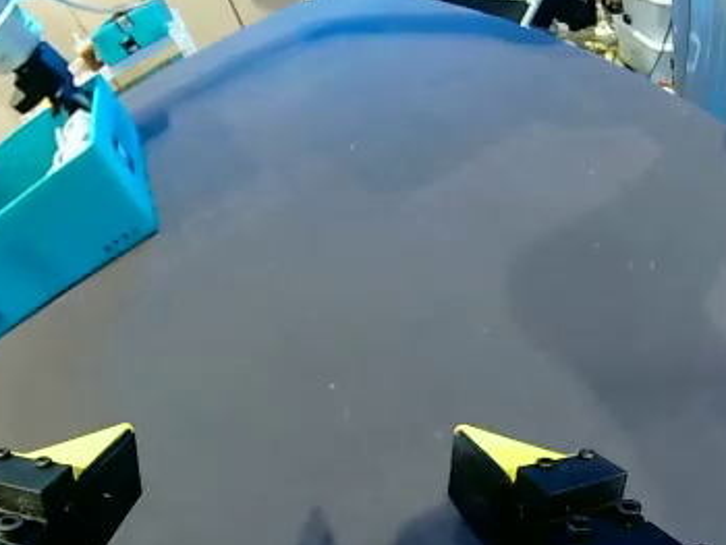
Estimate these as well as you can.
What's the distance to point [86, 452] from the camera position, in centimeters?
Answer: 7.9 cm
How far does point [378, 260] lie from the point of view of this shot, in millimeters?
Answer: 376 mm
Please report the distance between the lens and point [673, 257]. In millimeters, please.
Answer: 304 mm
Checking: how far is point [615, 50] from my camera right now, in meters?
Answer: 1.963 m
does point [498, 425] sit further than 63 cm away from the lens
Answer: no
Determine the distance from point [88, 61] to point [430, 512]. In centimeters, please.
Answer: 193.7 cm
